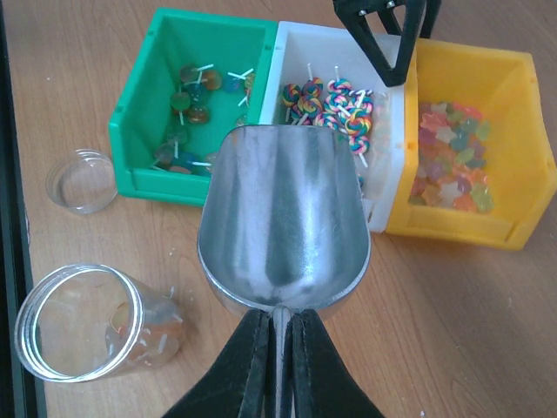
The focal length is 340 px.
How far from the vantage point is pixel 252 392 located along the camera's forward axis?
0.200ft

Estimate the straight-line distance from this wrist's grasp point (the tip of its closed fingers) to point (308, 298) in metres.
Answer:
0.011

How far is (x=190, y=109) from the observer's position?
1.209ft

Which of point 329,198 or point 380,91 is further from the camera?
point 380,91

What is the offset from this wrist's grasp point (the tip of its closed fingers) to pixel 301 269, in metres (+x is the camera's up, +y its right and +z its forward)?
(0.015, 0.006, 0.009)

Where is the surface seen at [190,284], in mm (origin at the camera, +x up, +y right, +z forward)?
(-69, -80, 308)

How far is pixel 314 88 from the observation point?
1.124 feet

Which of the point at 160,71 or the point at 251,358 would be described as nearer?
the point at 251,358

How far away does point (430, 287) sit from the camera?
310 millimetres

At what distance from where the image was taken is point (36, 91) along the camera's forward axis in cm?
38.5

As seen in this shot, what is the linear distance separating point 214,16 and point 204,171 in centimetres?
14.9

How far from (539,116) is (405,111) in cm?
11.5

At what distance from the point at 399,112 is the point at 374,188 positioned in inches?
2.61

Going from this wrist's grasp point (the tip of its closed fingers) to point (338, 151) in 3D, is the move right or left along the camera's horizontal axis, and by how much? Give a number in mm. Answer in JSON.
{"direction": "right", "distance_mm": 22}

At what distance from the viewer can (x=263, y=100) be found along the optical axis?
0.291 meters

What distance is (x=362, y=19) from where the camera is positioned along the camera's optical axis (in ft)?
0.846

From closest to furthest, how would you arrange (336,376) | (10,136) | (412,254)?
(336,376)
(412,254)
(10,136)

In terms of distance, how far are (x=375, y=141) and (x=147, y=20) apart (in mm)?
334

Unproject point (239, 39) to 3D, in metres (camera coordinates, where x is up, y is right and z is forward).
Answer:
(0.170, -0.040, 0.341)

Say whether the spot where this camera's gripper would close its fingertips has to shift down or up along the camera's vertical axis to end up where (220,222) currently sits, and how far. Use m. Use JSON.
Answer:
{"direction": "up", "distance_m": 0.029}

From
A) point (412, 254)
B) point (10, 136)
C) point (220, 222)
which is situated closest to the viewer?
point (220, 222)

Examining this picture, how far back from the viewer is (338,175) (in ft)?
0.414

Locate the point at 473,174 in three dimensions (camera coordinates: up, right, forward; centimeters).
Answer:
(3.4, 19.4, 33.9)

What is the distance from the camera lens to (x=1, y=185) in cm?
34.7

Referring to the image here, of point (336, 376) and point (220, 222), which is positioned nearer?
point (336, 376)

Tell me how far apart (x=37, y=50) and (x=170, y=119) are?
20.7 cm

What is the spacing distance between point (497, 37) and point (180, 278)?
1.576 feet
